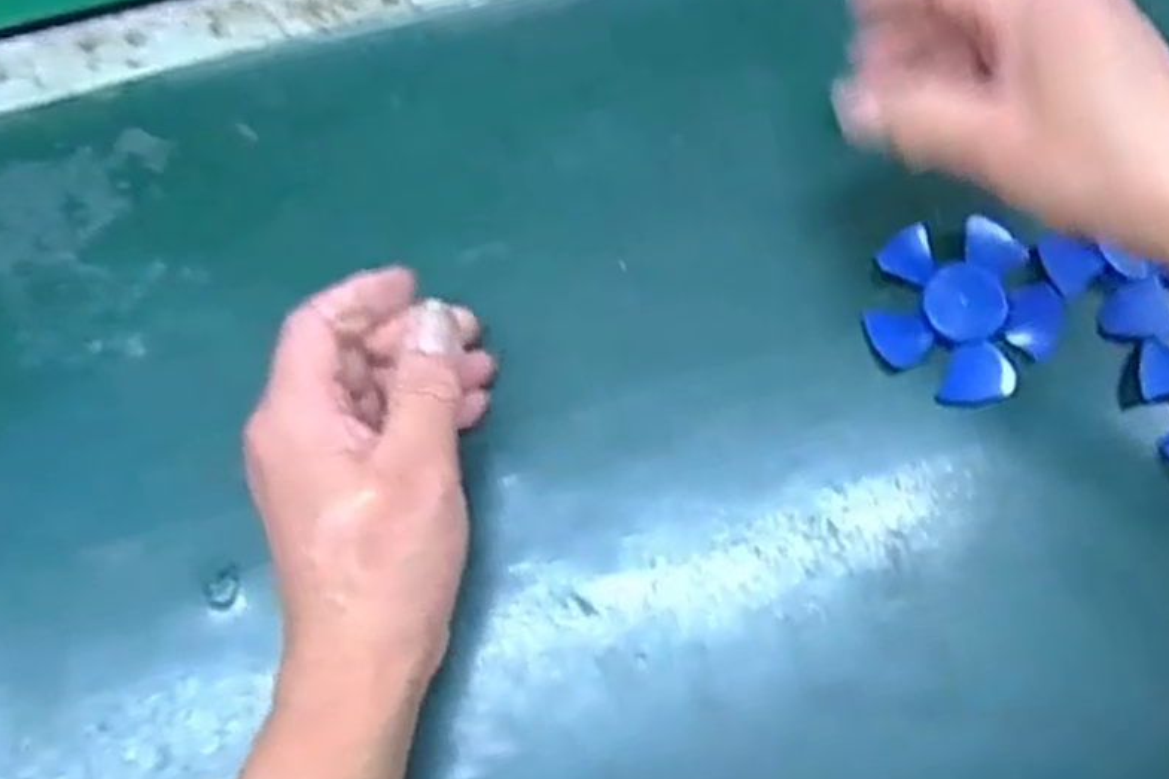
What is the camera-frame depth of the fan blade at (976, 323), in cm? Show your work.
Edges: (863, 315), (1066, 315)
Real span parallel to the image plane ≈ 7.8 cm
Apparent span = 1066 - 863 = 203 px
Focal length ≈ 1150 px
Depth = focal length · real span / apparent span = 1150 · 7.8 / 203 = 44.2 cm
